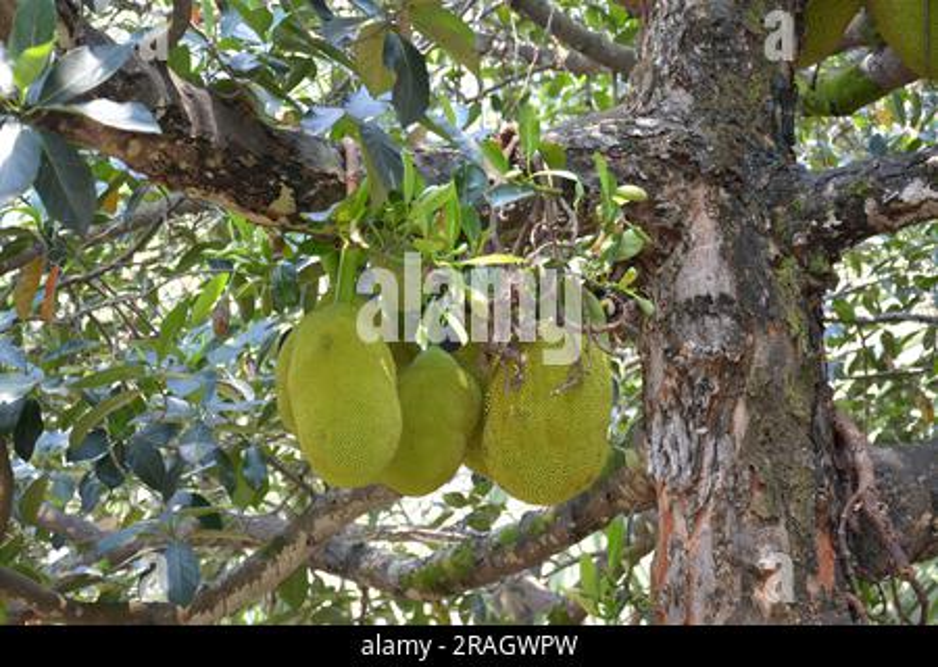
I'd like the real length of the fruit stem attachment at x=349, y=274, please.
A: 11 centimeters B: 6 centimeters
-> A
I'd like the real length of the leaf at x=65, y=184, please.
A: 8 centimeters B: 17 centimeters
-> B
I'd like the real length of the jackfruit at x=342, y=397, please.
A: 64 centimeters B: 16 centimeters C: 128 centimeters D: 32 centimeters
-> D
How wide should I open the fingers to get around the leaf at x=65, y=184?
A: 15 centimeters B: 5 centimeters C: 25 centimeters D: 9 centimeters
-> D
